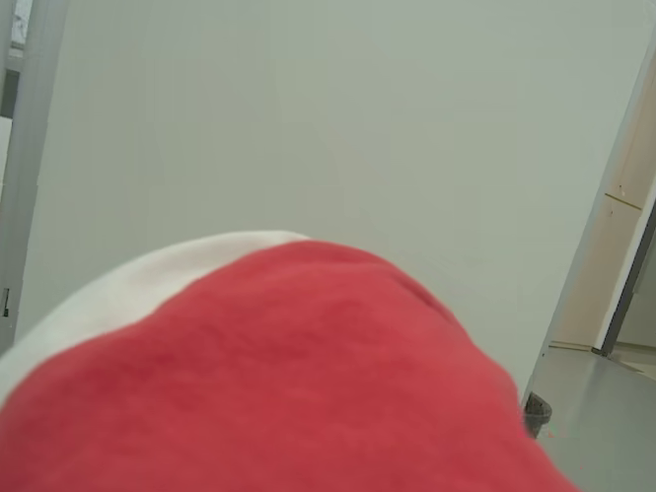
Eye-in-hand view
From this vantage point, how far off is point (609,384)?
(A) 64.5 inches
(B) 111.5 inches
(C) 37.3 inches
B
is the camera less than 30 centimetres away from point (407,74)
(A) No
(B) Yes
A
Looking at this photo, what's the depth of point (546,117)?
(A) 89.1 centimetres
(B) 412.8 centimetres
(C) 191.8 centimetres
A
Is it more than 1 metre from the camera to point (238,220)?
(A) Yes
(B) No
B
